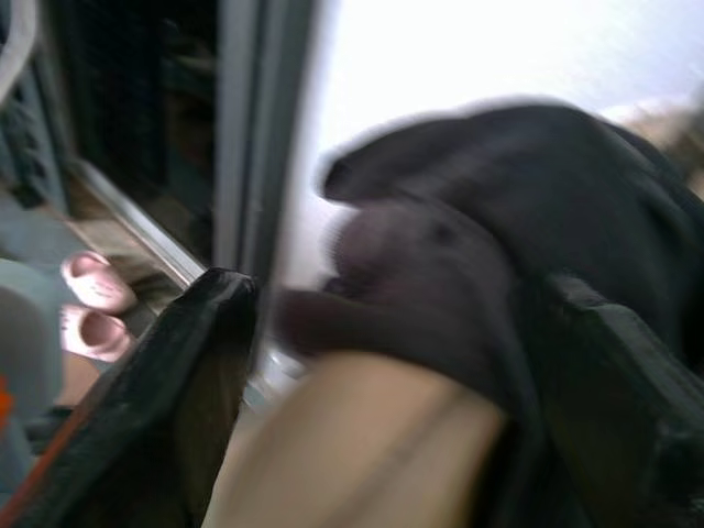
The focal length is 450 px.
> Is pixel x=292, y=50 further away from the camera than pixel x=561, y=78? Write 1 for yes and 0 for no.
1
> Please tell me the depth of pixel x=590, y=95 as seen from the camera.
33.9 cm
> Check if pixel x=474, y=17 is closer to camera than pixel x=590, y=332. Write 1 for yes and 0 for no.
0
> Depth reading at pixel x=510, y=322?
9.8 cm
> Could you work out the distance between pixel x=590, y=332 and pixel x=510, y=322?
2.6 cm
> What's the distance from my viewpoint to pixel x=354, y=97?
48.3 cm
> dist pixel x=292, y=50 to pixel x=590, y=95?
31.3 cm
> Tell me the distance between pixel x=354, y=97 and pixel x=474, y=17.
15.4 cm
